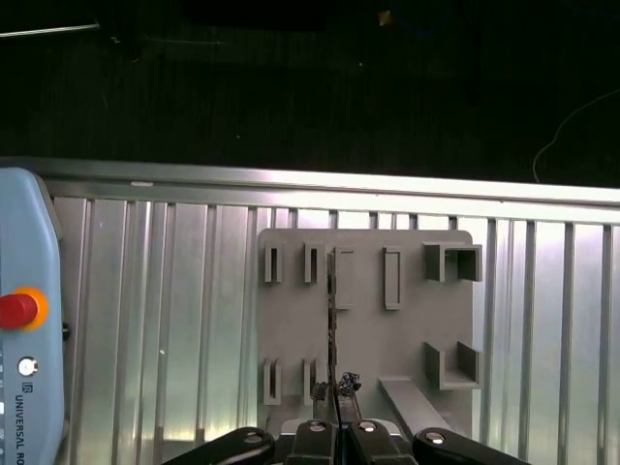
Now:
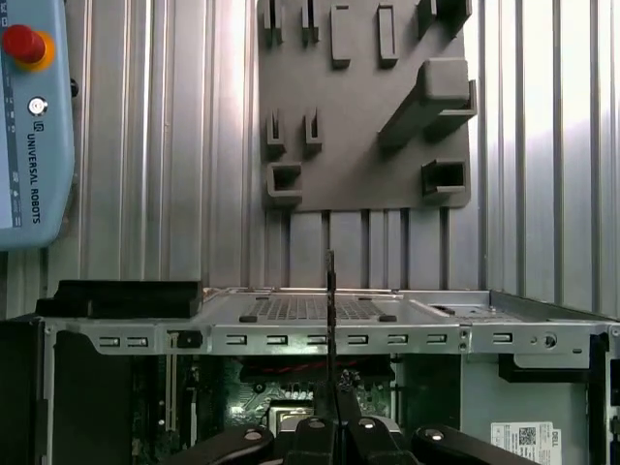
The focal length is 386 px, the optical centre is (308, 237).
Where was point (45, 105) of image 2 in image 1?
[34, 364]
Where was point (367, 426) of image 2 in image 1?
on the gripper
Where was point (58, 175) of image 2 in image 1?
[46, 440]
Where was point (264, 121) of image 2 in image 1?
[262, 364]
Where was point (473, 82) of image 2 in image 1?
[478, 354]
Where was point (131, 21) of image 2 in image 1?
[127, 250]
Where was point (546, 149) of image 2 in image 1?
[551, 393]
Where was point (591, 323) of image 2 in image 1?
out of view
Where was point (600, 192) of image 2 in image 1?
[606, 440]
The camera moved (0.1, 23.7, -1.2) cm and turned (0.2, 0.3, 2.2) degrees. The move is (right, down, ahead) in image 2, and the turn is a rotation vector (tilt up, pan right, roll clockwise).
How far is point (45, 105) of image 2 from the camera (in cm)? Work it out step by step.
In image 1: (34, 364)
Lens distortion: small
With the camera's turn undone = (34, 364) rotated by (-0.2, -0.3, -2.2) degrees = (36, 376)
Shift in y = 376 - 105 = 271 px
Pixels from centre = 376 - 237 = 139 px
Depth = (focal length * move down - pixels from centre * move ahead) / shift = (386 * 23.7 - 139 * (-1.2)) / 271 = (9148.2 - (-166.8)) / 271 = 9315 / 271 = 34.4 cm
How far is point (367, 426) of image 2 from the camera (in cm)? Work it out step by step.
In image 1: it moves with the camera, so can't triangulate
Depth by eye ~ 11.4 cm
